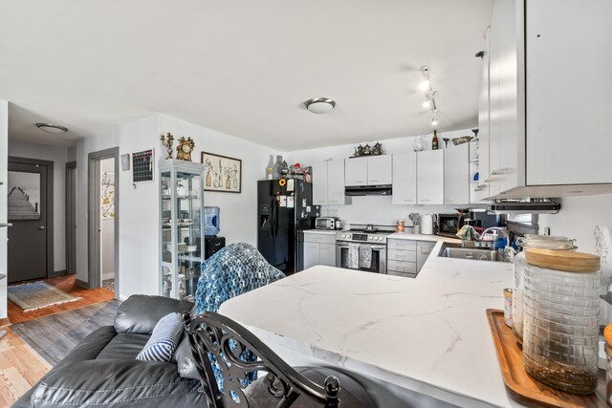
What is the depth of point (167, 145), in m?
3.193
